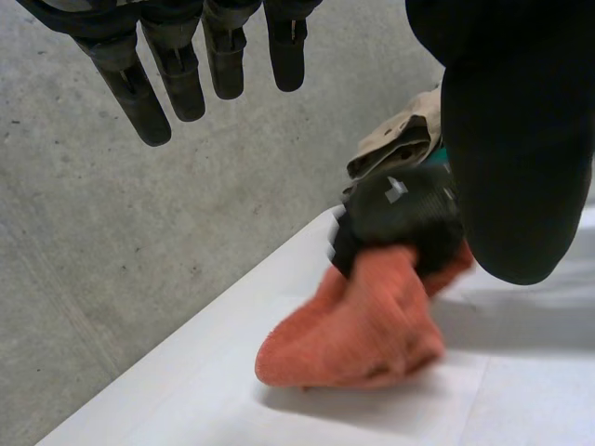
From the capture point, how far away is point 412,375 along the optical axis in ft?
1.128

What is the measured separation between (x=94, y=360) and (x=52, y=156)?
0.335 metres

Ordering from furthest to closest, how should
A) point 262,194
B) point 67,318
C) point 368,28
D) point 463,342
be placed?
point 368,28
point 262,194
point 67,318
point 463,342

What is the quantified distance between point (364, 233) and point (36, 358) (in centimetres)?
53.4

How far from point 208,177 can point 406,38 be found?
114.9 centimetres

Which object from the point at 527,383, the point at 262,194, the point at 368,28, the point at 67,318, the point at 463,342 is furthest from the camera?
the point at 368,28

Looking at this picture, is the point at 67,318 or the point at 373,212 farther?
the point at 67,318

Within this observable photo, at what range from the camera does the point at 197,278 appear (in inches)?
28.81

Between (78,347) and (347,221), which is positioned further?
(78,347)

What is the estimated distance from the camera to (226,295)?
29.08 inches

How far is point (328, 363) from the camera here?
0.299 m

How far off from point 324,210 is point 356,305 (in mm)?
739

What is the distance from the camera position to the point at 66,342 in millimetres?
564

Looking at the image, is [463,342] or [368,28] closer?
[463,342]

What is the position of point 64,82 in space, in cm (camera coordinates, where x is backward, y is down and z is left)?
(-59.6, -23.8, 38.5)

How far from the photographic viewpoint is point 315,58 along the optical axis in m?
1.057

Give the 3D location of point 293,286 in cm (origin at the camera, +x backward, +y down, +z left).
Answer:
(-63.8, 10.6, 0.9)

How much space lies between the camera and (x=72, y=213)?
0.585m

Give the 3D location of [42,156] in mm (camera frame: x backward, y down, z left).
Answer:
(-564, -109, 400)

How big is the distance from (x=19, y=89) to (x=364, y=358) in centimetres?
63.0

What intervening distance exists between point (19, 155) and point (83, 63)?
0.194 m

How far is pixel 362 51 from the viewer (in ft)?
4.029

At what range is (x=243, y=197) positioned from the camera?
2.720 ft
